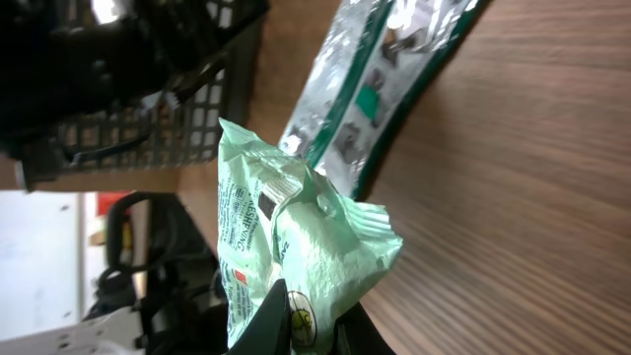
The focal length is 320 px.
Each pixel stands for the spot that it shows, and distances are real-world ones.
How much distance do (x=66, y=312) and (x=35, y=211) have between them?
0.800 meters

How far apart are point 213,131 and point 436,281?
39.0cm

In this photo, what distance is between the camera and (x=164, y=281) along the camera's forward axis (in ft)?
6.782

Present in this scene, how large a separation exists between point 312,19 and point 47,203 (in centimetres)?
256.3

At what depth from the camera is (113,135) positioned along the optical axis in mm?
405

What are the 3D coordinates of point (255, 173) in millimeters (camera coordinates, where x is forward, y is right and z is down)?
(98, -17, -1)

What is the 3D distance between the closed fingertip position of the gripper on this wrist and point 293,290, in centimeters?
1.9

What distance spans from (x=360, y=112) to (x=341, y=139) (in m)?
0.034

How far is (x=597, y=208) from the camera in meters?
0.165

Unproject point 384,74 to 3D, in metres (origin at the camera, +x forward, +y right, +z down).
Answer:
(0.267, 0.060, -0.085)

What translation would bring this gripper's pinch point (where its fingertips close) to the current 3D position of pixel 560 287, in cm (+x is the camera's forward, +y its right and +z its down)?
(8.3, 14.0, 2.7)

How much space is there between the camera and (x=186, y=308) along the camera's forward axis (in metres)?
0.382

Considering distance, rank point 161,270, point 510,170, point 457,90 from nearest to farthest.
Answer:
point 510,170, point 457,90, point 161,270

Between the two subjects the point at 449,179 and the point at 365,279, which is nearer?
the point at 365,279

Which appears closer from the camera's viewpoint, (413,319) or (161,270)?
(413,319)

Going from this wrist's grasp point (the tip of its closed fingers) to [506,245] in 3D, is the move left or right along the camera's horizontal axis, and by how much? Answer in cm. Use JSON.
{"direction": "right", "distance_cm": 12.3}

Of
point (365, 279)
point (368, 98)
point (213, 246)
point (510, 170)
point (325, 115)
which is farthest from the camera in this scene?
point (213, 246)

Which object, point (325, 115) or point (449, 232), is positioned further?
point (325, 115)

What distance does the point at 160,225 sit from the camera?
2023 millimetres

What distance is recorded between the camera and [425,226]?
0.817ft

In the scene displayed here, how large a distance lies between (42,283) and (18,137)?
109.24 inches

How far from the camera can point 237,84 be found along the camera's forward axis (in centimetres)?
50.1

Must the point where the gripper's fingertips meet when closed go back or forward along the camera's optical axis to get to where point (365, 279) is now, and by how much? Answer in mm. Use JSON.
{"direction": "back", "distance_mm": 24}

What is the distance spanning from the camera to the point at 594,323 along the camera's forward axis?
16.6 centimetres

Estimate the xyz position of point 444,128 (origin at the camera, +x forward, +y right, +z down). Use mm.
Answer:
(236, 98, -36)

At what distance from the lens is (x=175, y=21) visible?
215 mm

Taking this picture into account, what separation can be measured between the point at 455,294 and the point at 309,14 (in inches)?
13.01
